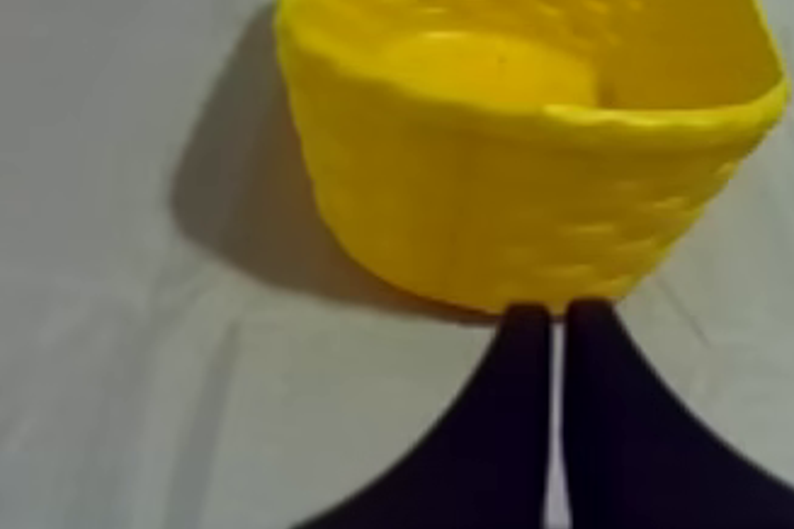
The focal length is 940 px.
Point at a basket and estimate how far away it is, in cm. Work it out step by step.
Position in the image: (503, 154)
Opposite edges: (279, 4), (739, 158)
Span in pixels = √((739 - 279)² + (158 - 4)²) = 485 px
Physical span ≈ 17.1 cm
Distance from the camera = focal length × physical span / span in pixels = 940 × 17.1 / 485 = 33.1 cm
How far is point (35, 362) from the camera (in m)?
0.31
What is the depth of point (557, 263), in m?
0.35
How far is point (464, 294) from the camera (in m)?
0.36
